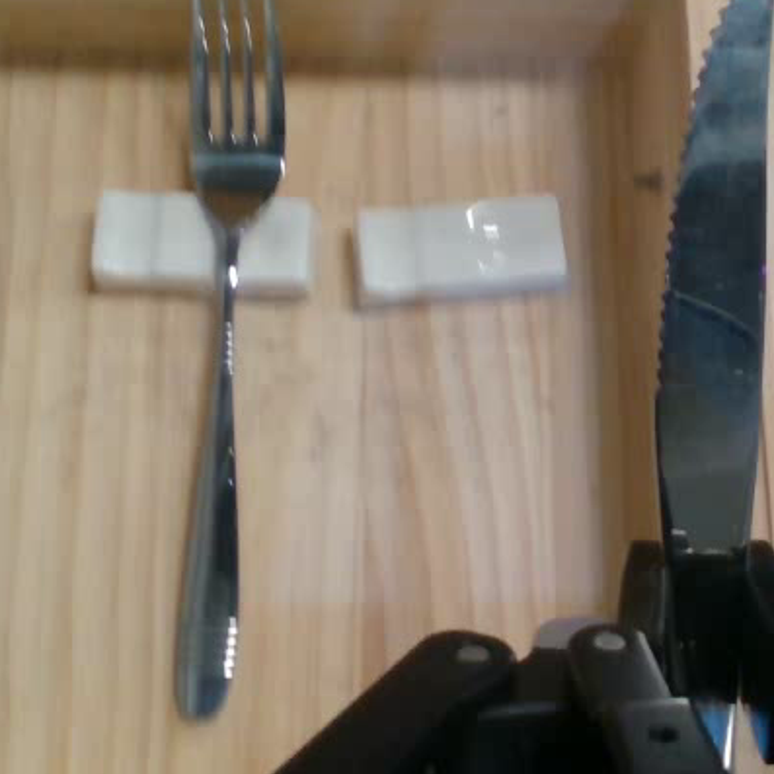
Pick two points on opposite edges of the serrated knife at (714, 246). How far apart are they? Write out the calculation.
Actual size ≈ 1.4 cm
Opposite edges: (671, 245), (764, 249)
Apparent size = √((764 − 671)² + (249 − 245)²) = 93 px
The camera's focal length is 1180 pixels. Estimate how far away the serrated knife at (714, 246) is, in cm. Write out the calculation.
Distance = focal length × actual size / apparent size = 1180 × 1.4 / 93 = 17.8 cm
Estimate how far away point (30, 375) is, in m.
0.41
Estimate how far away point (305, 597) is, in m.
0.40
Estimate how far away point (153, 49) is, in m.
0.44
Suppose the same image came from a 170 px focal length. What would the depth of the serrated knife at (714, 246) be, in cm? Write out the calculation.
Distance = focal length × actual size / apparent size = 170 × 1.4 / 93 = 2.6 cm
